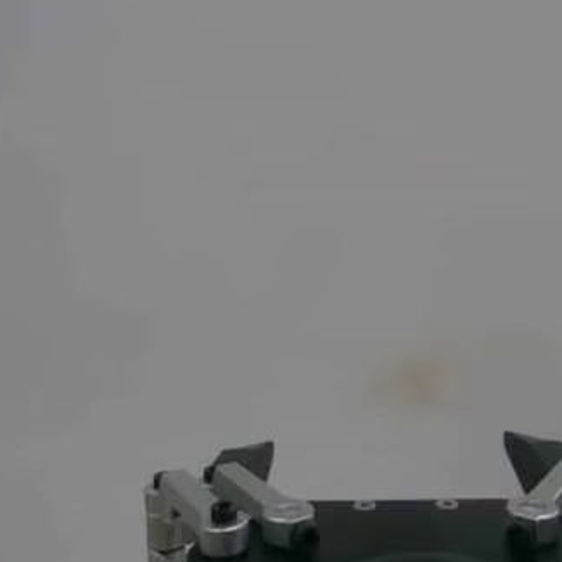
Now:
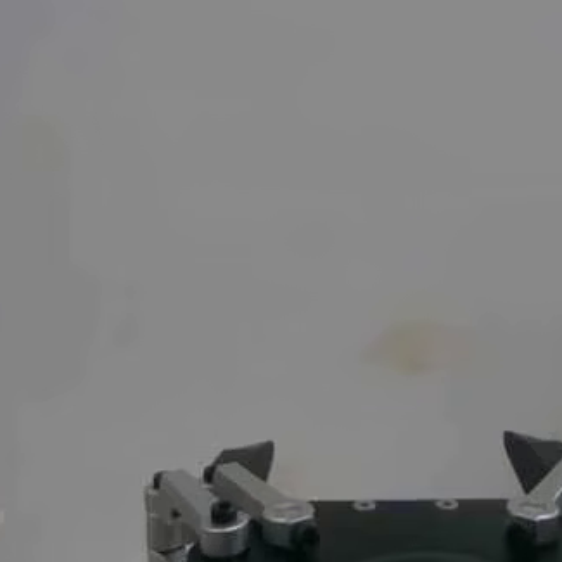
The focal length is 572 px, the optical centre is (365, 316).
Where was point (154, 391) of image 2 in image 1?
[156, 429]
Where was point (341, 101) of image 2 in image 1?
[345, 131]
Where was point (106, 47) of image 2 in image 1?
[109, 82]
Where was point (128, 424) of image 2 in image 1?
[130, 463]
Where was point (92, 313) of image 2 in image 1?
[94, 349]
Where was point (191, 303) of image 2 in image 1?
[193, 338]
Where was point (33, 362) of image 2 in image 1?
[33, 400]
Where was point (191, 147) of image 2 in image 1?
[194, 180]
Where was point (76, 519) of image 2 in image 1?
out of view
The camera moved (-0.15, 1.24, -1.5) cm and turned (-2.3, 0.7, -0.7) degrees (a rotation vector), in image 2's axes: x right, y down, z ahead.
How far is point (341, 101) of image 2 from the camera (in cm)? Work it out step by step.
Same point in image 1: (345, 131)
Lens distortion: small
Corrected for the turn = (345, 131) rotated by (2.3, -0.7, 0.7) degrees = (340, 105)
Shift in y = 105 − 101 = 4 px, too small to triangulate
Estimated depth ≈ 70.7 cm
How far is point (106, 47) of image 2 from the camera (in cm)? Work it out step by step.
Same point in image 1: (109, 82)
Lens distortion: small
Corrected for the turn = (109, 82) rotated by (2.3, -0.7, 0.7) degrees = (99, 50)
Shift in x = 99 − 106 = -7 px, too small to triangulate
Estimated depth ≈ 68.8 cm
